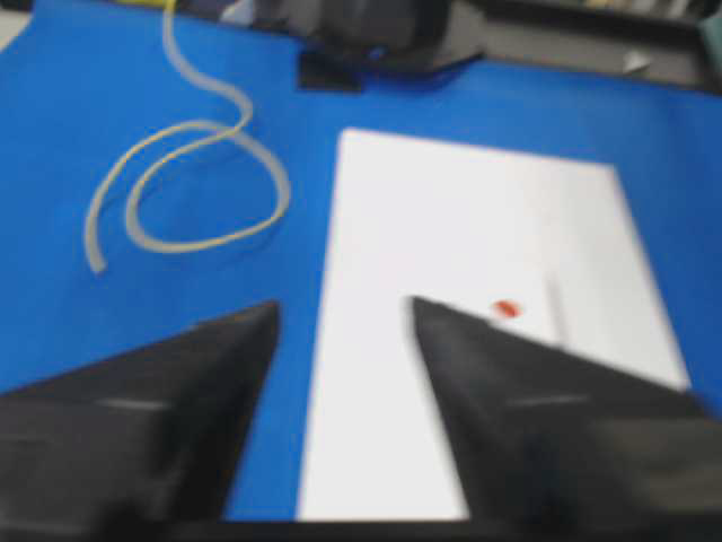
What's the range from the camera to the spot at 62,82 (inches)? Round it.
24in
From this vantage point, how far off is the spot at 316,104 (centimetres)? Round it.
63cm
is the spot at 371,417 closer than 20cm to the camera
no
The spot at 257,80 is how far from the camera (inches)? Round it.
25in
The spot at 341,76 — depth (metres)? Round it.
0.66m
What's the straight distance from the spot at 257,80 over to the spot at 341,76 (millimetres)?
76mm
